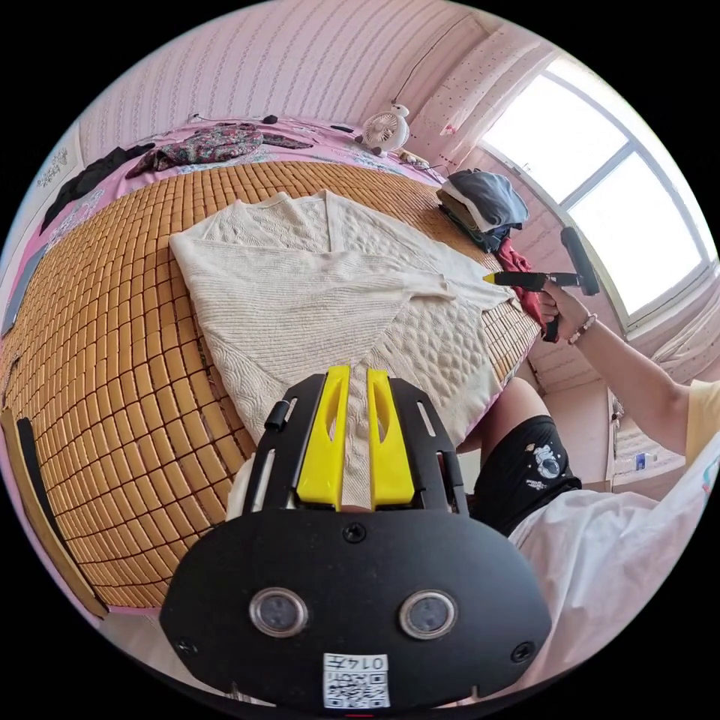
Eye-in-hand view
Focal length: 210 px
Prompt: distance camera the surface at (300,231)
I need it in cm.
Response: 29.7 cm.

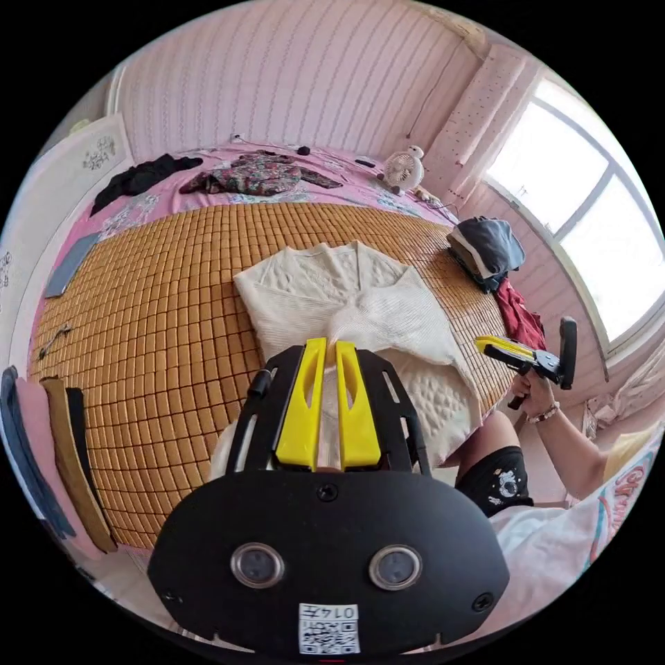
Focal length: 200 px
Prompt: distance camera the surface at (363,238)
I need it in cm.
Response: 51.4 cm.

